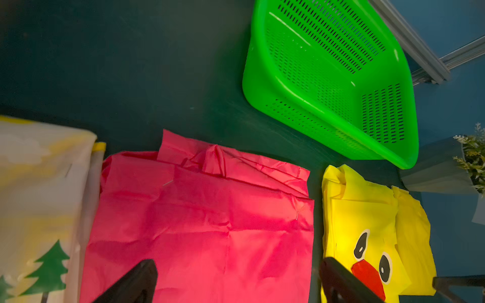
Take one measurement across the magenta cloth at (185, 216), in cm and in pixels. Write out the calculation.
Actual span ≈ 26.2 cm
Edges: (95, 216), (313, 216)
Span in pixels = 313 - 95 = 218 px
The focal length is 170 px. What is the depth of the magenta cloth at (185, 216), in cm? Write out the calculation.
Distance = focal length × actual span / span in pixels = 170 × 26.2 / 218 = 20.4 cm
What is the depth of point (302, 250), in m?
0.237
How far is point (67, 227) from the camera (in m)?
0.136
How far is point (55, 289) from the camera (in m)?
0.123
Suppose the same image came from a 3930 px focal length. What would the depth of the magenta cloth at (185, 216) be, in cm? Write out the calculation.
Distance = focal length × actual span / span in pixels = 3930 × 26.2 / 218 = 472.3 cm
